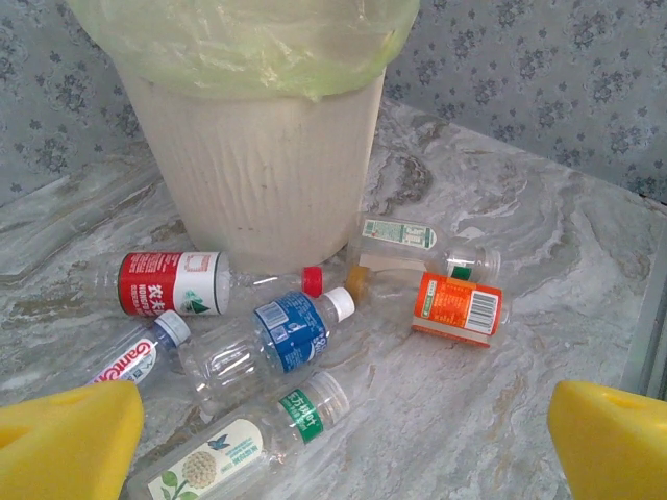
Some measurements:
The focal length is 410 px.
**Question:** Suppose the red-labelled bottle near (x=172, y=282) was the goal and the gripper had been traveling to the left as the camera sees it. Has it stopped short or overshot?
**Answer:** Stopped short

**Question:** Cutting the print down the middle and keeping only the right piece, would you still have most of the red-labelled bottle near (x=172, y=282)?
**Answer:** No

